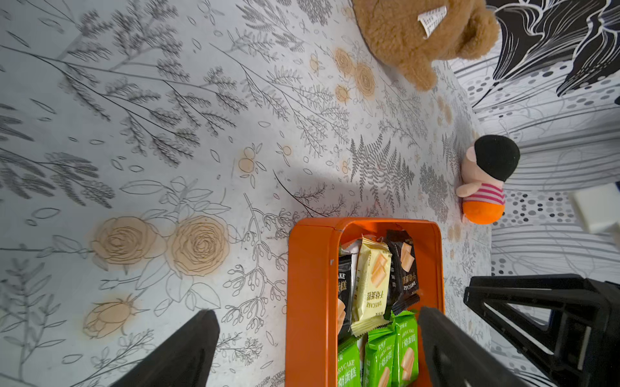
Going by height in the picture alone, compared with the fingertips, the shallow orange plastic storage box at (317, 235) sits higher.
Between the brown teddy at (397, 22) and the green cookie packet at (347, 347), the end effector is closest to the green cookie packet.
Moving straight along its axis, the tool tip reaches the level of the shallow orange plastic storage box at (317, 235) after 3.0 in.
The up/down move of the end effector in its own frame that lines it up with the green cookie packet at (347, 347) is 4.6 in down.
